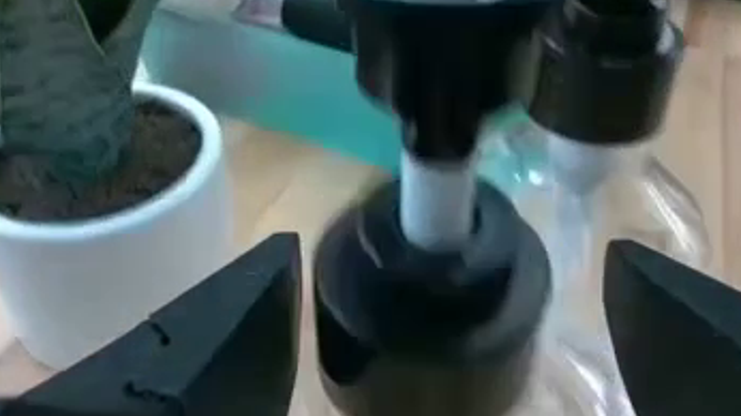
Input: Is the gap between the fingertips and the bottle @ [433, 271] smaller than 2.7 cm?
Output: yes
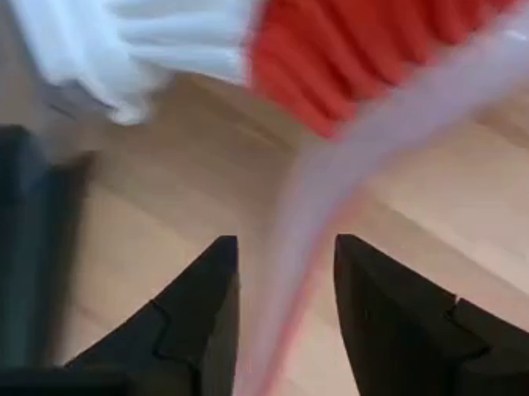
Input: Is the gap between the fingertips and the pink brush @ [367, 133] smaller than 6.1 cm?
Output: yes
